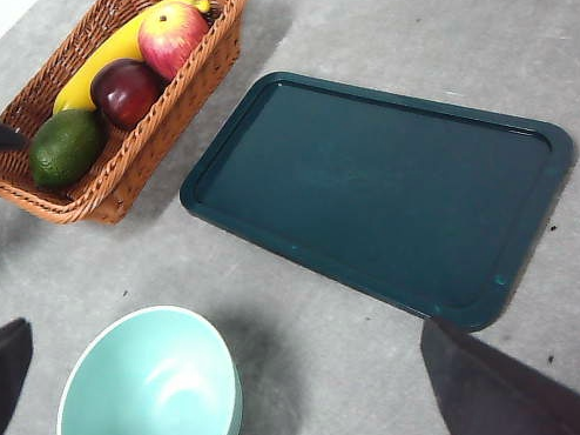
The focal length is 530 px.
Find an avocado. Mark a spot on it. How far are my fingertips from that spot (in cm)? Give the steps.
Where the fingertips would meet: pixel (230, 333), depth ~ 12.3 cm
Avocado: pixel (66, 147), depth ~ 49.5 cm
Forward = object depth - fingertip depth = 49.5 - 12.3 = 37.2 cm
Right of the fingertips ~ -15.1 cm
Down from the fingertips ~ -8.5 cm
Straight-line distance = sqrt(forward**2 + right**2 + down**2) = sqrt(37.2**2 + (-15.1)**2 + (-8.5)**2) = 41.0 cm
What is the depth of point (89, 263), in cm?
47.1
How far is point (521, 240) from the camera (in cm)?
33.1
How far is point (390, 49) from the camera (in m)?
0.47
